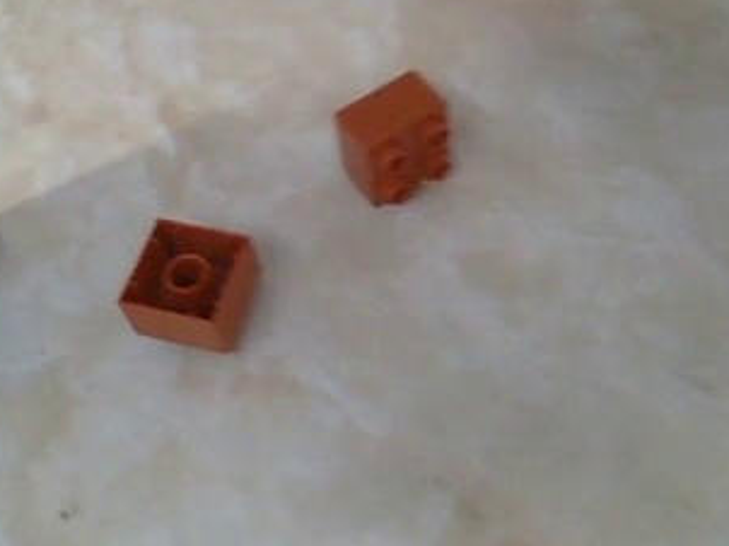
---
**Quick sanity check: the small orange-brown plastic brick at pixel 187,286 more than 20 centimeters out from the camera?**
yes

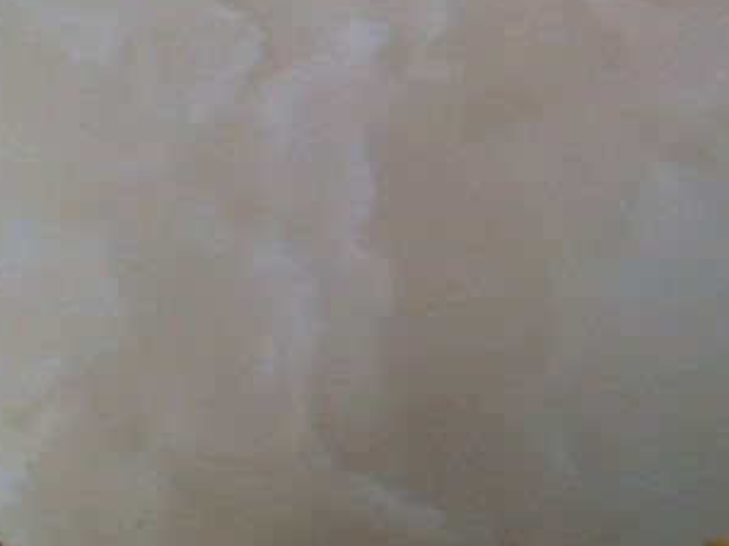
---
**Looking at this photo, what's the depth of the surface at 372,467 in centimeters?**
12.5

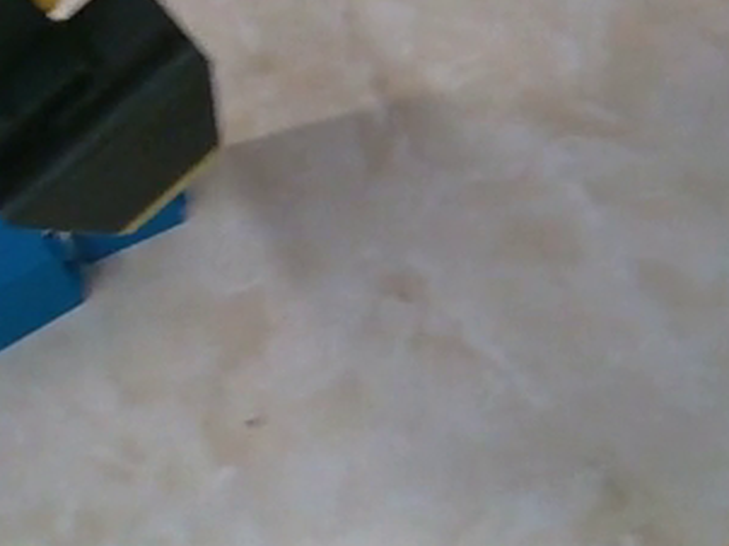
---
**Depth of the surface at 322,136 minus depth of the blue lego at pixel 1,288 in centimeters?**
6.3

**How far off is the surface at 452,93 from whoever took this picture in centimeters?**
37.3

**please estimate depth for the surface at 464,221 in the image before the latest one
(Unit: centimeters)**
13.2

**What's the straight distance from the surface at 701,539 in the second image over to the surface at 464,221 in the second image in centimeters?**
5.0

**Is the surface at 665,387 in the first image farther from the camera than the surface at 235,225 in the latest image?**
no

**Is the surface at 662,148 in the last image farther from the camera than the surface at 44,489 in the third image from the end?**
yes

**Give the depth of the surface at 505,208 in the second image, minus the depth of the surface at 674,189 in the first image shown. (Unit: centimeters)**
-17.7

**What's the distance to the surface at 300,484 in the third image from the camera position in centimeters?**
29.4

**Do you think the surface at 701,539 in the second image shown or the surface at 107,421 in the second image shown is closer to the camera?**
surface at 701,539 in the second image shown

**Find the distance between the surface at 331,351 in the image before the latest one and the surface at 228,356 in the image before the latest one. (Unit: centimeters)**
1.5

